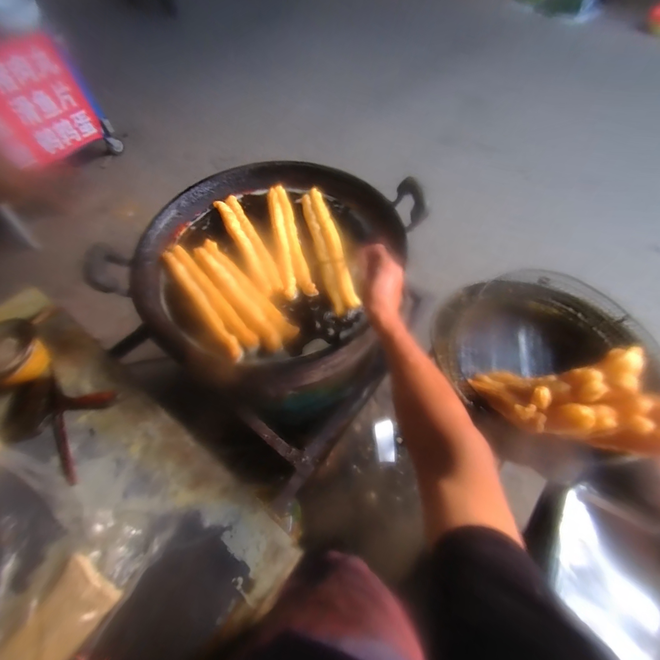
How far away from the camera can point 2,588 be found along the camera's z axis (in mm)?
527

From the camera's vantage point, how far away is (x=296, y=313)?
72.2 centimetres

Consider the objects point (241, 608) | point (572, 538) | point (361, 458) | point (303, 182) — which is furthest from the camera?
point (361, 458)

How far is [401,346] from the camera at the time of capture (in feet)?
1.451

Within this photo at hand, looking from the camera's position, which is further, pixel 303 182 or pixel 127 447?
pixel 303 182

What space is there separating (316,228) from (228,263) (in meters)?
0.239

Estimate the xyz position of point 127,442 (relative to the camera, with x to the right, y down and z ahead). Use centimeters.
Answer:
(-39.8, 22.1, 63.8)

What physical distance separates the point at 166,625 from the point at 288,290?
0.604 meters

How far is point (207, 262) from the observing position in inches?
30.56

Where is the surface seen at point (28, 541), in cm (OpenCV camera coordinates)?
(-51.1, 35.8, 55.0)

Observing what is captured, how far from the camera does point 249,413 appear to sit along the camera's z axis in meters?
0.856

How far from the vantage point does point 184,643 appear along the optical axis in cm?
48.3

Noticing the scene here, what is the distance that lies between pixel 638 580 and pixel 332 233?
0.924 metres

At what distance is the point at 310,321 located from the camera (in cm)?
70.7

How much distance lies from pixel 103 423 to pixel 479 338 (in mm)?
923

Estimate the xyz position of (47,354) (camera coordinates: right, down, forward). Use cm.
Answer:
(-60.5, 5.3, 69.4)

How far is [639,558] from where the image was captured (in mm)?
594

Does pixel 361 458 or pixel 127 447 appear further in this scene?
pixel 361 458

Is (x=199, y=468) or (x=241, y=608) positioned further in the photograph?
(x=199, y=468)

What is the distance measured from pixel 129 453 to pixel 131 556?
174 millimetres

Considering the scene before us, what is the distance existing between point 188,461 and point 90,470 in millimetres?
183

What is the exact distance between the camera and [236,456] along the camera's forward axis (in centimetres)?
129.4

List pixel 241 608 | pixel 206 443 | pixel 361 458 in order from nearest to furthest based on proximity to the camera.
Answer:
1. pixel 241 608
2. pixel 206 443
3. pixel 361 458
